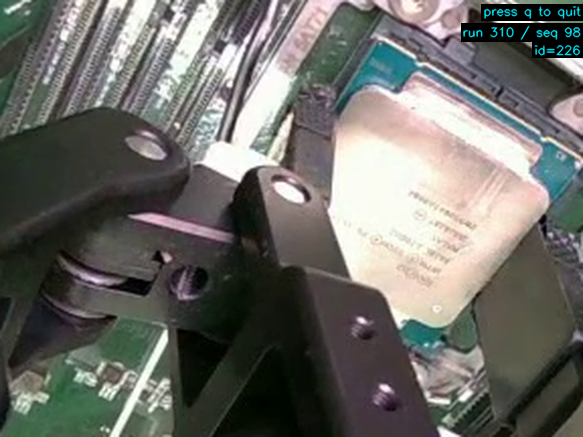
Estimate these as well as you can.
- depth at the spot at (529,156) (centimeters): 14.6
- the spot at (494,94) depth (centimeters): 14.6
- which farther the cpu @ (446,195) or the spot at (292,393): cpu @ (446,195)
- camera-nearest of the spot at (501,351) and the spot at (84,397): spot at (501,351)
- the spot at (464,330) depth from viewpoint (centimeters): 17.4
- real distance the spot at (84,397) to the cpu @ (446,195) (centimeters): 10.7
